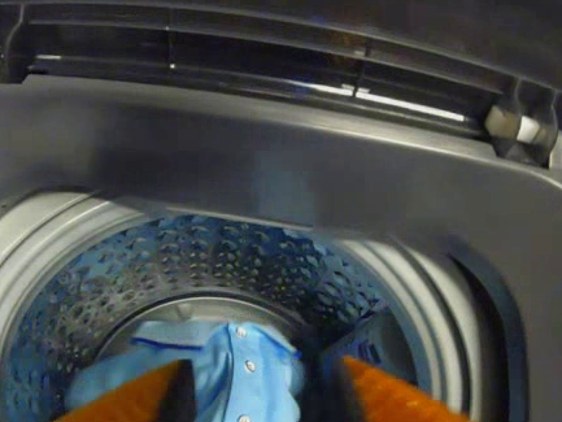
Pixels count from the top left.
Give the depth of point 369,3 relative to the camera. about 131 mm
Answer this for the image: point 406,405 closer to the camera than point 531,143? yes
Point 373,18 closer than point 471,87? yes
